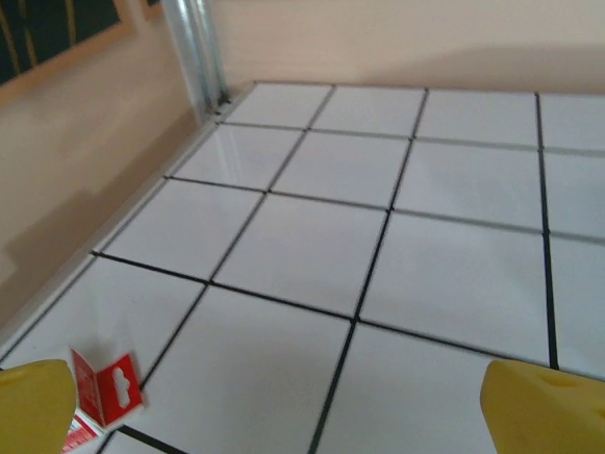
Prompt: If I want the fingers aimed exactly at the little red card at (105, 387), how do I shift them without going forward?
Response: 9.3 centimetres to the left, 10.6 centimetres down

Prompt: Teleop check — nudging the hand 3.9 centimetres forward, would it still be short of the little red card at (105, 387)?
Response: Yes

